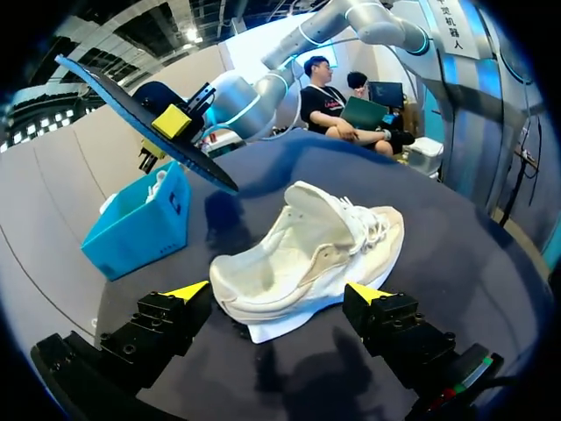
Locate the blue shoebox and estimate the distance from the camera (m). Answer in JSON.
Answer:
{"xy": [140, 232], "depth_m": 0.330}

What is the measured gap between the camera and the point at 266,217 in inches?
16.22

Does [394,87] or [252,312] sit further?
[394,87]

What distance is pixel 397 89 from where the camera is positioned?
156.3 cm

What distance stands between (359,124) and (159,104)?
1202 millimetres

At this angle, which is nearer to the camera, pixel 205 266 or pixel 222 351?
pixel 222 351

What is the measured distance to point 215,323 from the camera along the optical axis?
0.772ft

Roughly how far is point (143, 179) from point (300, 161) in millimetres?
599

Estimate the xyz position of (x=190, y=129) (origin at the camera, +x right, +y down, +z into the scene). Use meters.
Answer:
(-0.114, -0.111, 0.203)

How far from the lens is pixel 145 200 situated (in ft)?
1.99

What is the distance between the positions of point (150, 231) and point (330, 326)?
39.3 centimetres

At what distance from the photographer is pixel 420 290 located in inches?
7.53

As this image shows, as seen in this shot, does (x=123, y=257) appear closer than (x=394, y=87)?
Yes

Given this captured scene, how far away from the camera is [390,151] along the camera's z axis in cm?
107.5

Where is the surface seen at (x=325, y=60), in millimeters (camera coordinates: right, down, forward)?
(407, -1337, 1148)

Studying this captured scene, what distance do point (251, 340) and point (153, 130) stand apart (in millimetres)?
256

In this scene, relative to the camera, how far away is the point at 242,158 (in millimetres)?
799

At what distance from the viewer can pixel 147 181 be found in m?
0.58

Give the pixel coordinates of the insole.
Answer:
(140,109)
